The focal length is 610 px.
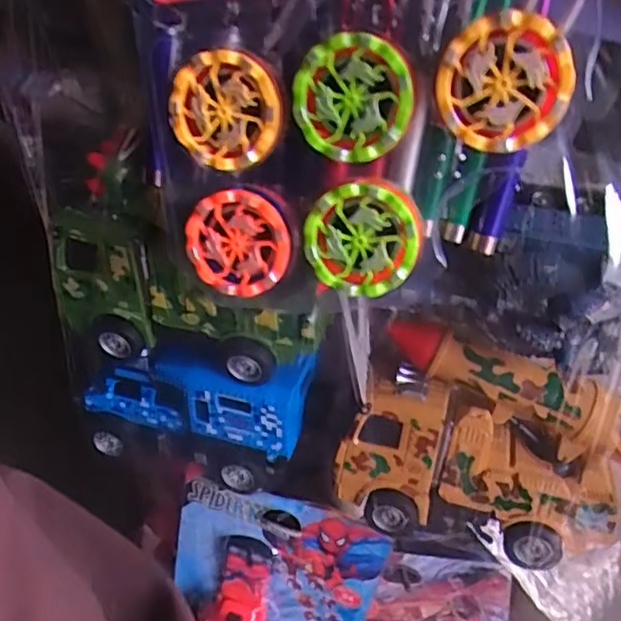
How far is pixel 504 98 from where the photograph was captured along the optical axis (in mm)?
199

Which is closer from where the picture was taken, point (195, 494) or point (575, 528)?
point (575, 528)

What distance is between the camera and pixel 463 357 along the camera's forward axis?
0.313 meters

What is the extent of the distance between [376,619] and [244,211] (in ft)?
1.092

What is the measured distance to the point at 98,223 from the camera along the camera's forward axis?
0.308 m

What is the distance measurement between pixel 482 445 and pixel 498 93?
186 mm

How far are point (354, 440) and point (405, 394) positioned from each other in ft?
0.128

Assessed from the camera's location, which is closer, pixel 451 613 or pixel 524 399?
pixel 524 399

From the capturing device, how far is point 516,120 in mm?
201

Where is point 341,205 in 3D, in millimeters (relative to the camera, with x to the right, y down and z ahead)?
(12, -39, 225)

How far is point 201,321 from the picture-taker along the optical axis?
1.042 ft

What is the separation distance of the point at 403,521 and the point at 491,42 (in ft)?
0.813

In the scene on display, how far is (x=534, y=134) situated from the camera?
200 mm

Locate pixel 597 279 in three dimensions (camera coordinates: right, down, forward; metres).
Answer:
(0.111, -0.012, 0.235)

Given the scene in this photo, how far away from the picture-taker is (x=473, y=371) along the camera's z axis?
12.27 inches

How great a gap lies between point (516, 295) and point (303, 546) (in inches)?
9.07

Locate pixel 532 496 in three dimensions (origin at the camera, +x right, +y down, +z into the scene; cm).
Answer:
(11.4, 9.6, 31.2)

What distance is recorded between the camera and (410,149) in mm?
246

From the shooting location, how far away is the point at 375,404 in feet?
1.042

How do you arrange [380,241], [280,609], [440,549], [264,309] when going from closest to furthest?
[380,241]
[264,309]
[440,549]
[280,609]

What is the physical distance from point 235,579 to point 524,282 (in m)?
0.305

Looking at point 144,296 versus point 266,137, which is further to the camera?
point 144,296

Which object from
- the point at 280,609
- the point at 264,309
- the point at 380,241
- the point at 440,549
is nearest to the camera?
the point at 380,241
